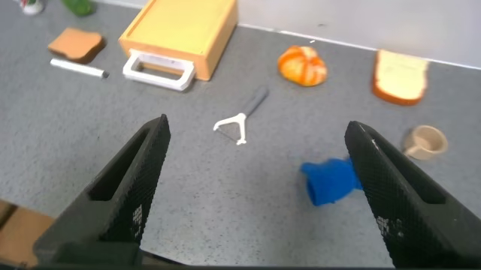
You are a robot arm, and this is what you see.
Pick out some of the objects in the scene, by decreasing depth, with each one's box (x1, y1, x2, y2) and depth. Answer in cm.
- brown sponge: [48, 28, 105, 64], 58.2 cm
- white marker: [50, 58, 109, 79], 56.2 cm
- bread slice: [374, 50, 429, 106], 51.6 cm
- yellow wooden box: [119, 0, 237, 80], 51.3 cm
- vegetable peeler: [213, 87, 268, 146], 50.8 cm
- orange bread roll: [278, 46, 327, 86], 50.8 cm
- beige mug: [404, 125, 448, 160], 44.8 cm

